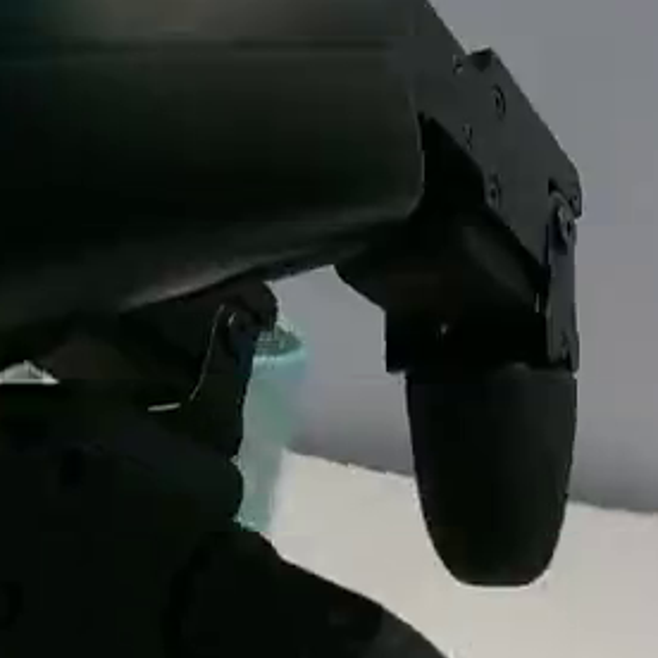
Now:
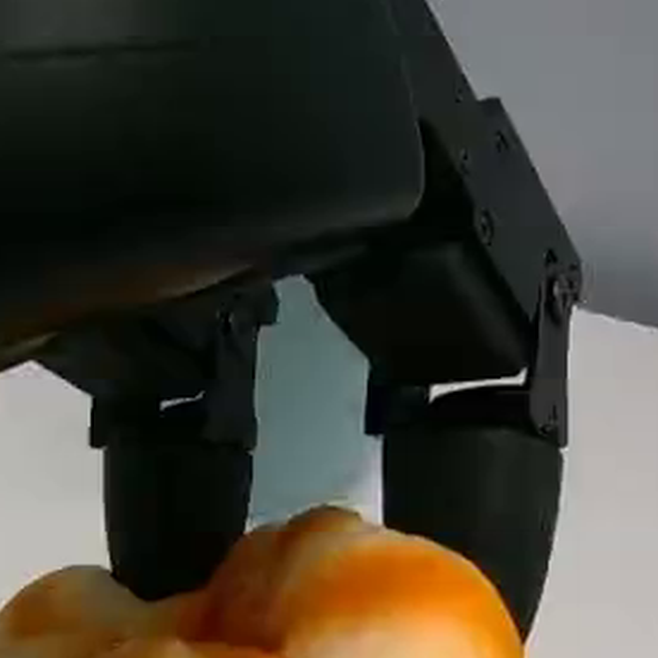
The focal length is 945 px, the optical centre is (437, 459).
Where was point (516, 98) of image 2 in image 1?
[329, 310]
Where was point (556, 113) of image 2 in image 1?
[361, 319]
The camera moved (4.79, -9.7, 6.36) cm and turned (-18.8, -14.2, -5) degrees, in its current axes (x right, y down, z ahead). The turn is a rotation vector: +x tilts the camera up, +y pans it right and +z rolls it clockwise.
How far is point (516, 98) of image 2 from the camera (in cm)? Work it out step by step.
In image 1: (329, 310)
Lens distortion: small
With the camera's turn undone = (329, 310) rotated by (18.8, 14.2, 5) degrees = (598, -41)
Shift in y = -41 - 98 = -139 px
Pixels from centre = -41 - 459 = -500 px
Depth = (focal length * move down - pixels from centre * move ahead) / shift = (945 * (-9.7) - (-500) * 6.36) / (-139) = (-9166.5 - (-3180)) / (-139) = -5986.5 / (-139) = 43.1 cm
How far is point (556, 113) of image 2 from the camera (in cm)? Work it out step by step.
In image 1: (361, 319)
Lens distortion: small
With the camera's turn undone = (361, 319) rotated by (18.8, 14.2, 5) degrees = (633, -29)
Shift in y = -29 - 113 = -142 px
Pixels from centre = -29 - 459 = -488 px
Depth = (focal length * move down - pixels from centre * move ahead) / shift = (945 * (-9.7) - (-488) * 6.36) / (-142) = (-9166.5 - (-3103.68)) / (-142) = -6062.82 / (-142) = 42.7 cm
